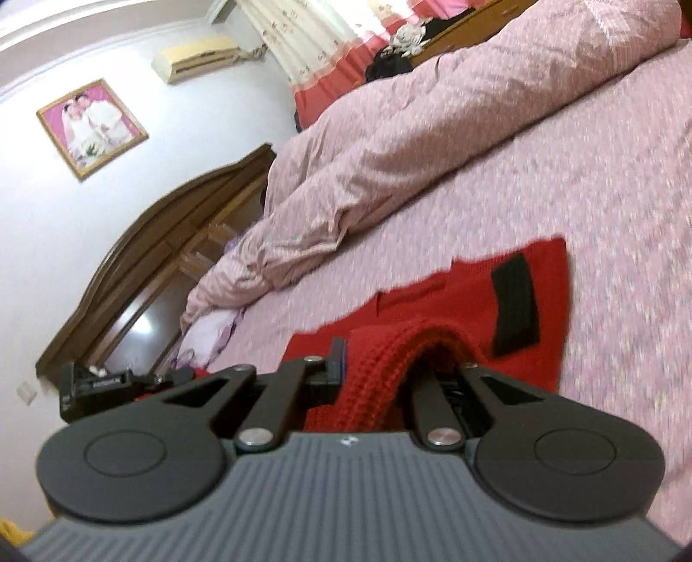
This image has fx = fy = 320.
Please tell me the depth of the point at (155, 234) as seen from the camera. Give it in mm. Answer: Roughly 1527 millimeters
Please tell me the depth of the point at (410, 226) as seen from the camera. Give it in mm. Answer: Roughly 639 millimeters
Please tell me the depth of the rumpled duvet at pixel (433, 143) as seen from the camera. Give it in mm. Answer: Roughly 628 millimeters
Please tell me the depth of the point at (321, 108) as seen from the camera. Give it in mm. Answer: Roughly 2610 millimeters
Please tell me the depth of the point at (252, 161) as seen from the camera. Give it in mm. Answer: Roughly 2215 millimeters
Please tell me the depth of the point at (131, 349) as seen from the camera. Give it in mm. Answer: Roughly 1178 millimeters
